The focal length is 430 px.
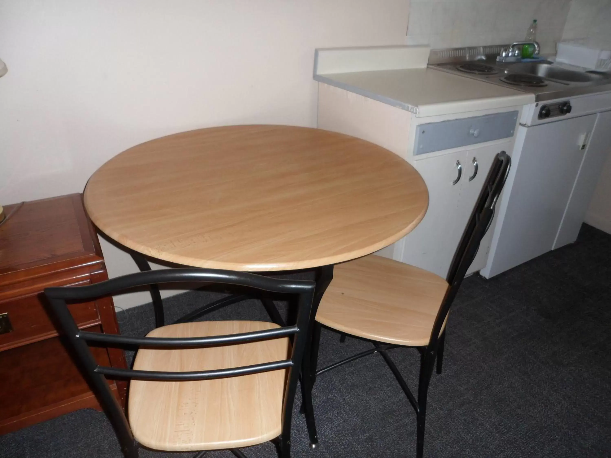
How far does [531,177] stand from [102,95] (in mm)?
1872

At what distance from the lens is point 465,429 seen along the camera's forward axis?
1490 mm

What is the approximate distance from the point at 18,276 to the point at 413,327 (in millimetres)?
1083

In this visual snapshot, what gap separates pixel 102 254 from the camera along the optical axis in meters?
1.36

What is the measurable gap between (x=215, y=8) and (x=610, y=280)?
7.65 ft

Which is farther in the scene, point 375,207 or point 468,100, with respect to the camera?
point 468,100

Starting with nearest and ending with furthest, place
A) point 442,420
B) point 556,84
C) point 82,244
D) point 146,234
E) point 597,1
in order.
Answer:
point 146,234 → point 82,244 → point 442,420 → point 556,84 → point 597,1

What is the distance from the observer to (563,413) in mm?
1561

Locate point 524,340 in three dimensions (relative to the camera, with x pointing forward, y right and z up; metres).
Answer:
(1.87, 0.95, -0.48)

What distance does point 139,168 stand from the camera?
4.61 feet

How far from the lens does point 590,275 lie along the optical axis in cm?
231

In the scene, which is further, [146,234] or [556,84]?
[556,84]

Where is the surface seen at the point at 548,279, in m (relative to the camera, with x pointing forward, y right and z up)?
(2.27, 1.27, -0.27)

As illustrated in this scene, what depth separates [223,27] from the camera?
1.69m

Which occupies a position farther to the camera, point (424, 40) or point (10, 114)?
point (424, 40)

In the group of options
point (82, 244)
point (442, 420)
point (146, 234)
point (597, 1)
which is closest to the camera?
point (146, 234)

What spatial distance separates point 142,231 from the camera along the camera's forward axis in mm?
1062

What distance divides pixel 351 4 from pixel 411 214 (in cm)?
125

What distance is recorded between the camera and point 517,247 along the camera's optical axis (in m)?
2.26

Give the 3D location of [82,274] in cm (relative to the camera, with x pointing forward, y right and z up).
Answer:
(120, -62, -13)

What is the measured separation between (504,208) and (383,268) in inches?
36.1

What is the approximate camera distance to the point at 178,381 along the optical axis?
1.07 m

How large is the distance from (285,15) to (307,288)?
1464 mm
